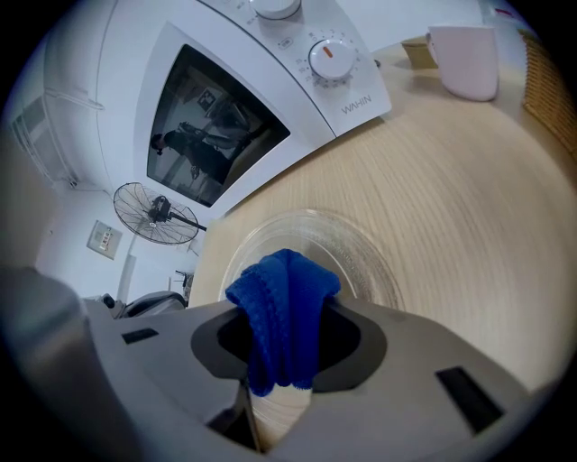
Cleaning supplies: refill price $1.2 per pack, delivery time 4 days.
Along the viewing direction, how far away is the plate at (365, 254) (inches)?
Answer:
Looks like 3.9 inches.
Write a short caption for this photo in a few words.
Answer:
Gripper at work near a microwave
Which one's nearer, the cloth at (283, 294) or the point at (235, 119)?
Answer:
The cloth at (283, 294) is nearer.
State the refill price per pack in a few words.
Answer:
$1.2 per pack
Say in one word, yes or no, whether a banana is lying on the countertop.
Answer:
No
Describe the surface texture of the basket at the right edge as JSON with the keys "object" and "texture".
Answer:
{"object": "basket", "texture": "woven"}
